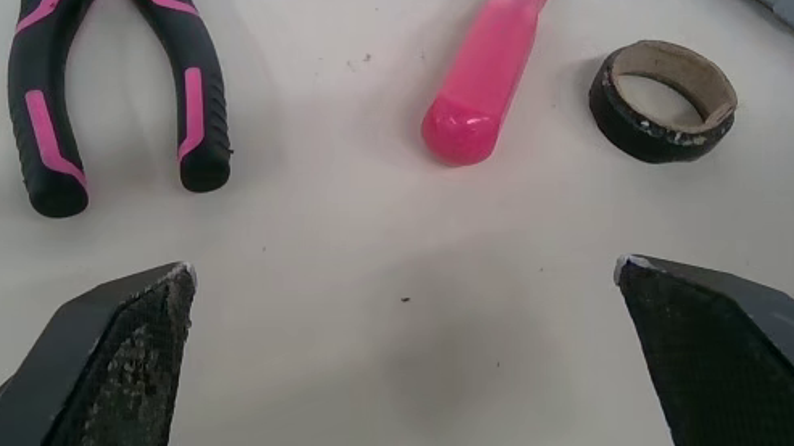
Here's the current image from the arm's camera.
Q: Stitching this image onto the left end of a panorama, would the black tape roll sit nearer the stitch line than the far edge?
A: yes
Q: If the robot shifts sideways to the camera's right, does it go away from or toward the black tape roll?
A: toward
